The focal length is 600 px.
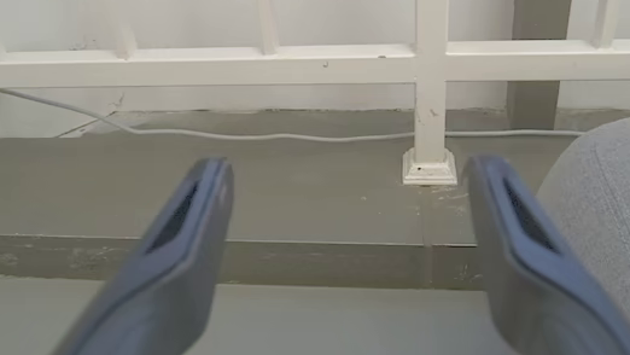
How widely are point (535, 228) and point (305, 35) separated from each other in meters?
0.926

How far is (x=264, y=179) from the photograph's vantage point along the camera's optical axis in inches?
33.10

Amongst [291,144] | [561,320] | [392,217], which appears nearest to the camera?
[561,320]

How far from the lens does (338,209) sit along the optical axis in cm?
77.0

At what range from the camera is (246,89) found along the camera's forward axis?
1029mm

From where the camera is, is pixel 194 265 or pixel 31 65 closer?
pixel 194 265

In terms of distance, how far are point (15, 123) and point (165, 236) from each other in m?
1.053

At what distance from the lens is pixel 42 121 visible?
101.8 cm

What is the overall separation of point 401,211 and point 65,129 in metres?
0.619

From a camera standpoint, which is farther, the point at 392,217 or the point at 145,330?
the point at 392,217

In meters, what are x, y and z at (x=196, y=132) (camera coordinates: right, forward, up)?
(-0.195, 0.972, 0.074)

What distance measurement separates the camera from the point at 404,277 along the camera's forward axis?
729 millimetres

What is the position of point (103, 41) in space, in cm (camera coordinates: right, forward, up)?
(-36.9, 101.5, 23.6)

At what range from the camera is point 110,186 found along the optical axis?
2.815ft

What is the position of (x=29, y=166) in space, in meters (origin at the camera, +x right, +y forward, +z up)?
(-0.443, 0.922, 0.018)

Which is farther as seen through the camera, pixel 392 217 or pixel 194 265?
pixel 392 217

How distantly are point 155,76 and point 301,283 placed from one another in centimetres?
32.6

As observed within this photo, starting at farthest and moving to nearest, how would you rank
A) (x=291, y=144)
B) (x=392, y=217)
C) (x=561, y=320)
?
1. (x=291, y=144)
2. (x=392, y=217)
3. (x=561, y=320)

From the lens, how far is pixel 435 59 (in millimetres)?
705

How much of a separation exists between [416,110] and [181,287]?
0.685m

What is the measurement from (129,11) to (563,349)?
1.030 meters

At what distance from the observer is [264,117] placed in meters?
1.002

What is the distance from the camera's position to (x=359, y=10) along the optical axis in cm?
94.6
